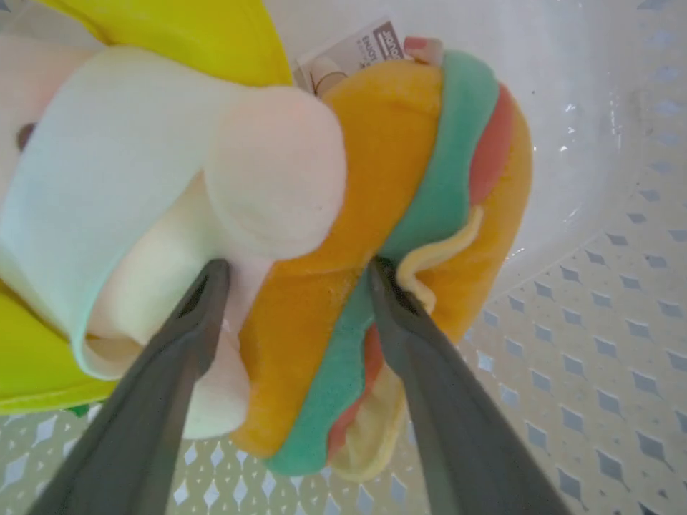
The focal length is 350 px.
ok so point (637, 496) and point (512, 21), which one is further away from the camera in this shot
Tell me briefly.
Point (512, 21), it's more distant.
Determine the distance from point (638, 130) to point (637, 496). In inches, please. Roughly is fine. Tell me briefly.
Straight line: 5 inches.
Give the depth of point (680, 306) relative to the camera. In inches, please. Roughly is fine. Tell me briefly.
It's roughly 5 inches from the lens.
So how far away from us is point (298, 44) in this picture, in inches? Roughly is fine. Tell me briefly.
Roughly 5 inches.
